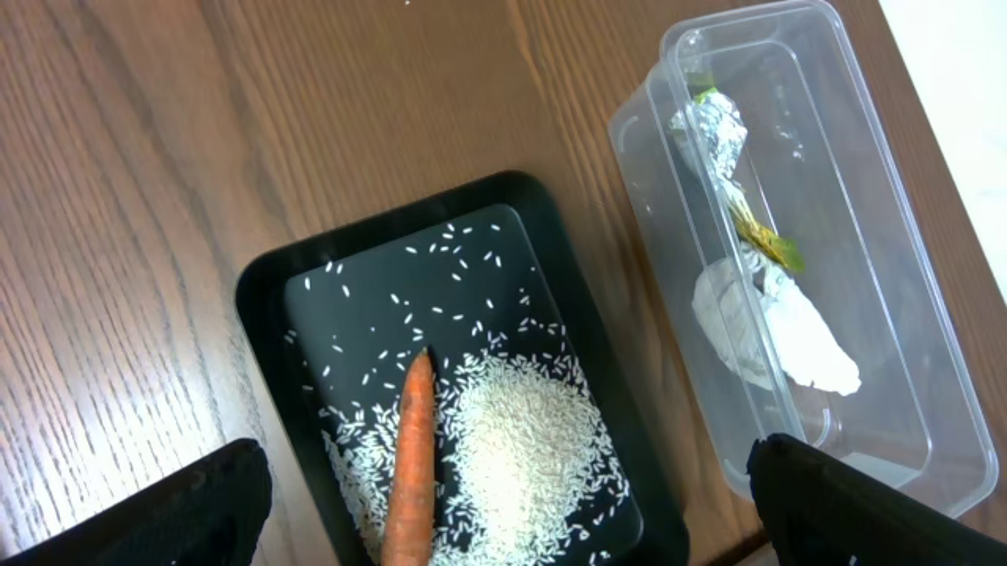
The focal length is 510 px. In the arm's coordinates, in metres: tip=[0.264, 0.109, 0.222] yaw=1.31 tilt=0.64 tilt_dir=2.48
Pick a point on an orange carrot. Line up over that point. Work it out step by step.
Orange carrot: at (403, 513)
Going straight down, the gripper lands at: (400, 381)
Gap right in the image ≈ 0.003 m
Gap up in the image ≈ -0.073 m
Image right, in the arm's axes = (cos(yaw), sin(yaw)) = (cos(1.31), sin(1.31)) = (0.258, 0.966)
Image up, in the arm's axes = (-sin(yaw), cos(yaw)) = (-0.966, 0.258)
Move = gap right · image right + gap up · image up = 0.003 · (0.258, 0.966) + (-0.073) · (-0.966, 0.258) = (0.071, -0.016) m
Target = tip + move = (0.264, 0.109) + (0.071, -0.016) = (0.335, 0.093) m
Length of the move = √(0.071² + (-0.016)²) = 0.073 m
Lined up already (within 0.02 m)? 0.073 ≥ 0.02, so no
